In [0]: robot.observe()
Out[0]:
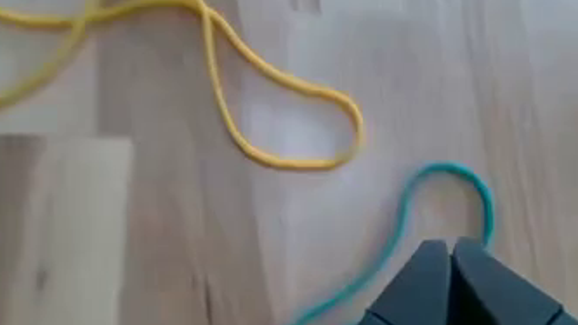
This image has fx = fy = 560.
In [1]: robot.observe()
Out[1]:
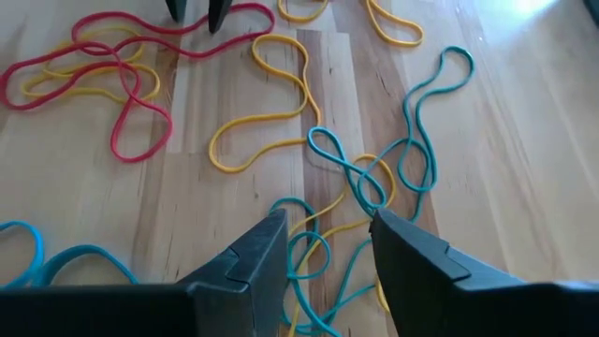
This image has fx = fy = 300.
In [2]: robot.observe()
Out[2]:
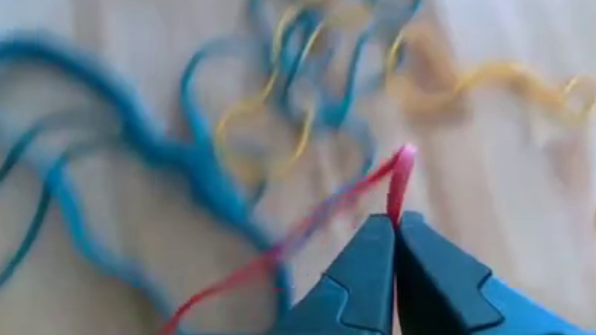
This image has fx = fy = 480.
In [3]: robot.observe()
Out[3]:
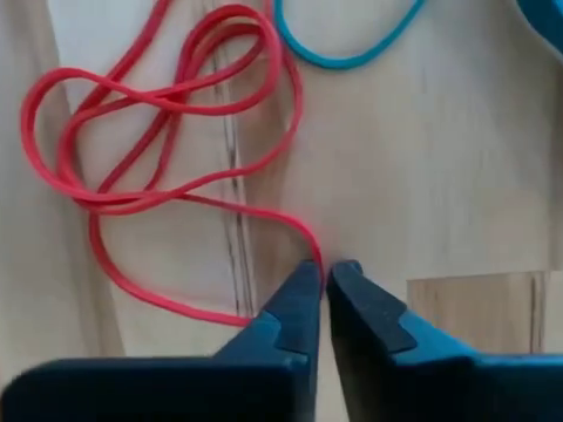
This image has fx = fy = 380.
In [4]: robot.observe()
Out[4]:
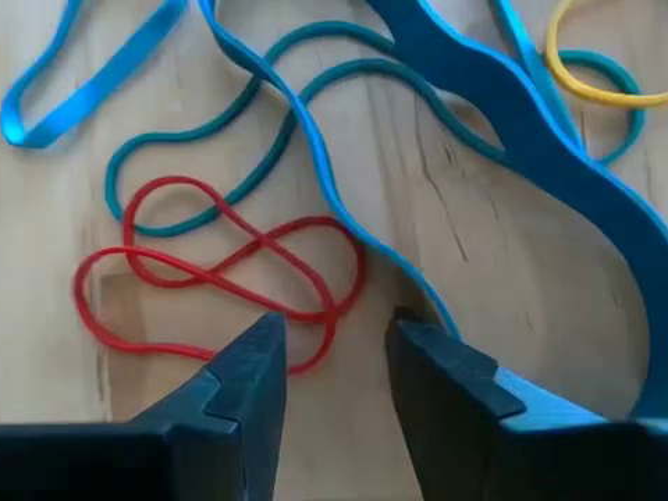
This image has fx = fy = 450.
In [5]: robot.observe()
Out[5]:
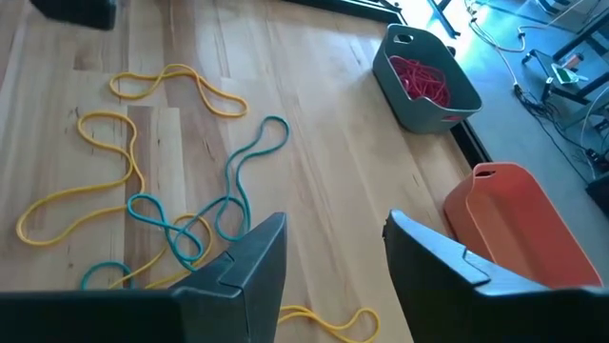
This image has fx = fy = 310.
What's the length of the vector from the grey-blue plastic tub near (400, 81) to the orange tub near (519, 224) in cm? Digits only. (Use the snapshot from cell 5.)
22.3
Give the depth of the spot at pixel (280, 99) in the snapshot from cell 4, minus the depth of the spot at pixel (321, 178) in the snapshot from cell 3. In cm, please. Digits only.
2.3
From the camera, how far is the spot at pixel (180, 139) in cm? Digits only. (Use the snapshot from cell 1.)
19.5
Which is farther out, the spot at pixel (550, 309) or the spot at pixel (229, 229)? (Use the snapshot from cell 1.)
spot at pixel (229, 229)
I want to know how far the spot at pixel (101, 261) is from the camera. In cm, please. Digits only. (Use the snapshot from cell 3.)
10.7
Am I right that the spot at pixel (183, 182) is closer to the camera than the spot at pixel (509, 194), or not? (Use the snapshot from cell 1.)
Yes
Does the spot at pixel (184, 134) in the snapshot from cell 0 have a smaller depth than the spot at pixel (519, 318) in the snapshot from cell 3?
No
